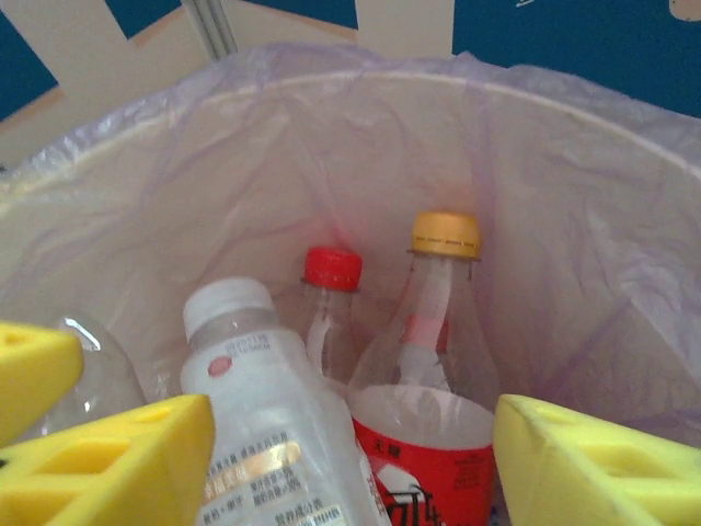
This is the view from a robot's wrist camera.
Locate a pale-labelled bottle and estimate the distance from the camera (centimetres).
x=263, y=416, 15.8 cm

is there a red-capped bottle here
(Y/N)
Y

